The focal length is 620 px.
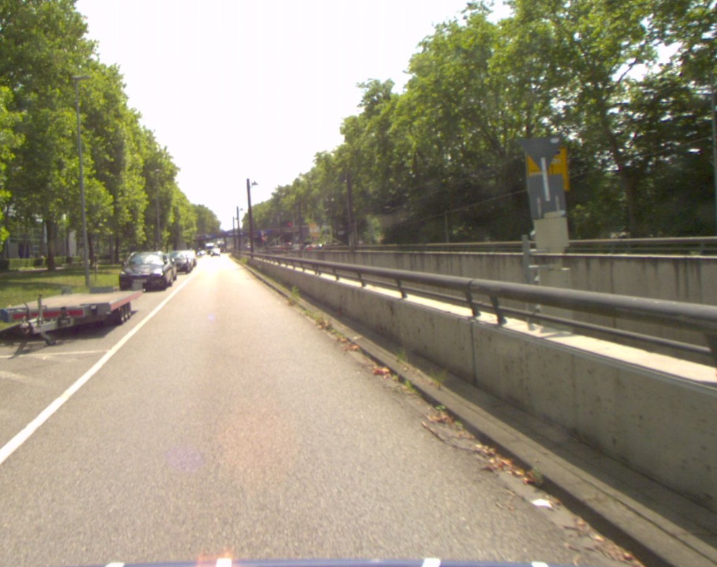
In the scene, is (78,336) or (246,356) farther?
(78,336)

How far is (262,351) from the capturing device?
9412 mm

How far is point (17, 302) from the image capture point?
18.3 meters

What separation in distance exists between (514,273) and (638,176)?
1595 cm

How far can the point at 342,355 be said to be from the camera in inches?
357

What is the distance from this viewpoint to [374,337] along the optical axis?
9892 millimetres

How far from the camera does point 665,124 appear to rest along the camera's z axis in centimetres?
3017

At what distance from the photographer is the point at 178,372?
8.12m

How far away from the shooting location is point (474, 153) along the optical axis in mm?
52213

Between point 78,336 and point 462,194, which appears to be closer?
point 78,336

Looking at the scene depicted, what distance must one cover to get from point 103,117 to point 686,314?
34134 mm

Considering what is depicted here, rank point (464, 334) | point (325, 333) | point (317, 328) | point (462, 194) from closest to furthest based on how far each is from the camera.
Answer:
point (464, 334) < point (325, 333) < point (317, 328) < point (462, 194)

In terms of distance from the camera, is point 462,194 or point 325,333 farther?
point 462,194

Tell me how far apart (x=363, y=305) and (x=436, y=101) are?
97.1 feet

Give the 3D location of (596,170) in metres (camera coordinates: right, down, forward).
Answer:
(14.15, -7.21, 42.63)

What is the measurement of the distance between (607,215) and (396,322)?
3443cm

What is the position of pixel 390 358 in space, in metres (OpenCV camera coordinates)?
(0.30, 0.96, 8.32)

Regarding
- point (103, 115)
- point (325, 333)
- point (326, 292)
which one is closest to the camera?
point (325, 333)

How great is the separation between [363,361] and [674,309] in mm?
10074

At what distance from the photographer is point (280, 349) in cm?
963

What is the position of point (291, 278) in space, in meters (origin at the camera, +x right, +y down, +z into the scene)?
(-2.47, -0.19, 20.98)

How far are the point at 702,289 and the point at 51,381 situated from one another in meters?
13.4

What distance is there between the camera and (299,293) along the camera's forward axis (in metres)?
18.1
